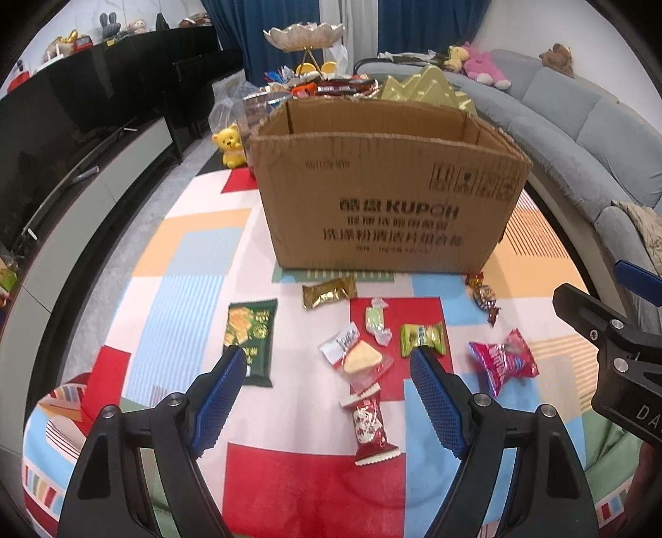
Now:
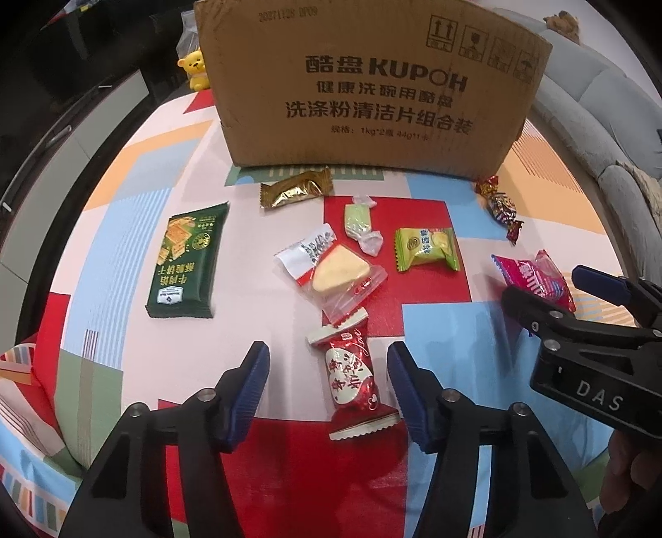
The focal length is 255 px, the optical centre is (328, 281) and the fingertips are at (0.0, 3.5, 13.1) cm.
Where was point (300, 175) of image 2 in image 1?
[332, 281]
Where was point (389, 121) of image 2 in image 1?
[399, 242]
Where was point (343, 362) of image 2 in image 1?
[364, 418]
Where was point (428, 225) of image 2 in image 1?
[424, 321]
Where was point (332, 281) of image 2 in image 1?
[357, 366]
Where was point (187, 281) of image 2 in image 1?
[253, 361]
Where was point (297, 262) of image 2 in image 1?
[333, 353]
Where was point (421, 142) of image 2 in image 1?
[423, 254]
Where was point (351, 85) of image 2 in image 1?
[372, 219]
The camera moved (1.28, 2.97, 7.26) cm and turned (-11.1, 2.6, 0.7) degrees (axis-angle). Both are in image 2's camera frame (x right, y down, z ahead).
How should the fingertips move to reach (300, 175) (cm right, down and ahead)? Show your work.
Match in image 1: (332, 281)
Lens distortion: too large to triangulate
Estimated depth ≈ 17.5 cm
Right of the camera ≈ -2.0 cm
Down from the camera ≈ -7.8 cm
From the fingertips = (right, down, depth) - fingertips = (-2.0, -7.8, 17.5) - (0.0, 3.5, 13.1) = (-2.0, -11.3, 4.4) cm
Between the fingers? no
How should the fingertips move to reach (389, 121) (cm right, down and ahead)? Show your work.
Match in image 1: (399, 242)
Lens distortion: too large to triangulate
Estimated depth ≈ 14.6 cm
Right of the camera ≈ 4.2 cm
Down from the camera ≈ -11.0 cm
From the fingertips = (right, down, depth) - fingertips = (4.2, -11.0, 14.6) - (0.0, 3.5, 13.1) = (4.2, -14.5, 1.5) cm
Between the fingers? no
